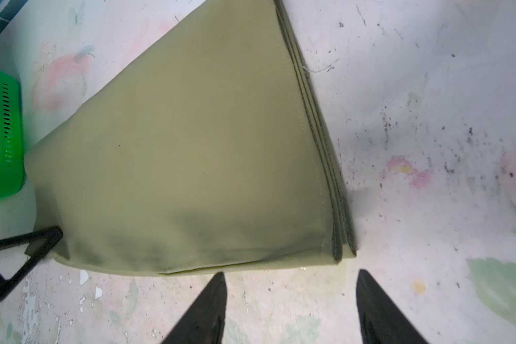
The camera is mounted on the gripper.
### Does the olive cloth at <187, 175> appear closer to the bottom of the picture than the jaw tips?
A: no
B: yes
A

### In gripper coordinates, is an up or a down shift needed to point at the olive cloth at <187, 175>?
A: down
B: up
A

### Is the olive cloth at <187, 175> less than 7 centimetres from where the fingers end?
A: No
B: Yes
A

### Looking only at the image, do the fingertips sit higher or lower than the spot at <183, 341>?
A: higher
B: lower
A

